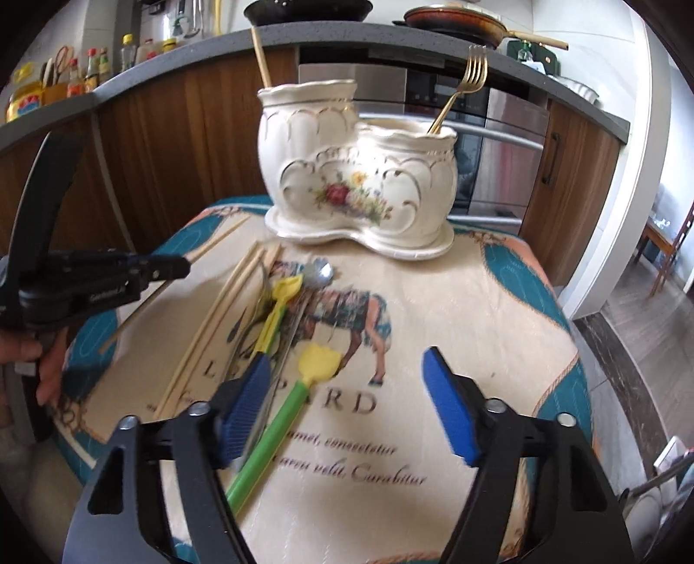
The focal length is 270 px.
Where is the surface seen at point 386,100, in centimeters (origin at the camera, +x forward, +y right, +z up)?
(41.0, 7.4, 35.0)

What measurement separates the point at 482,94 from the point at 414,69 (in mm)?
157

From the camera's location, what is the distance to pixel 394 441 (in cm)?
12.2

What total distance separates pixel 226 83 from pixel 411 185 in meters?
0.435

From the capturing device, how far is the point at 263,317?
0.616ft

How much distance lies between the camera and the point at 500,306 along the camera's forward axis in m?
0.194

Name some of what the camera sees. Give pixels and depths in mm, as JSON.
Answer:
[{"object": "desk", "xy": [499, 304], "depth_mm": 196}, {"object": "cream double-pot ceramic holder", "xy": [360, 195], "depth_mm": 197}]

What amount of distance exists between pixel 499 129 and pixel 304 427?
647 mm

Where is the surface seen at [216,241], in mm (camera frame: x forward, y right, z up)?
(264, -142, 50)

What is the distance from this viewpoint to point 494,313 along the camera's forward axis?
0.619ft

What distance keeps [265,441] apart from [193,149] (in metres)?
0.533

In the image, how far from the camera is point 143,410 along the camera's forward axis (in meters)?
0.123

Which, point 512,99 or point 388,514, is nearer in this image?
point 388,514

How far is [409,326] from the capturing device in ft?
0.597

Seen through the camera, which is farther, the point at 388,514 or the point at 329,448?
the point at 329,448

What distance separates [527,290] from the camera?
0.207 metres

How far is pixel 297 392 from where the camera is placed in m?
0.141

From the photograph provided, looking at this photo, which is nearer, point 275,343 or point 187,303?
point 275,343
